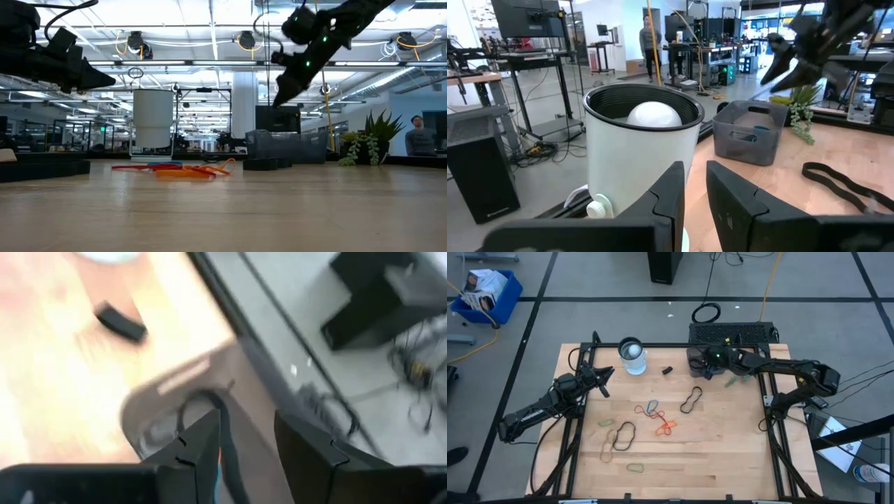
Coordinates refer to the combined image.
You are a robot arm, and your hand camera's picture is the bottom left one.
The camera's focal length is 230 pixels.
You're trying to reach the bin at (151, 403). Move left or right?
left

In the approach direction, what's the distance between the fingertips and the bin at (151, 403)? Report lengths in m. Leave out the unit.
0.077

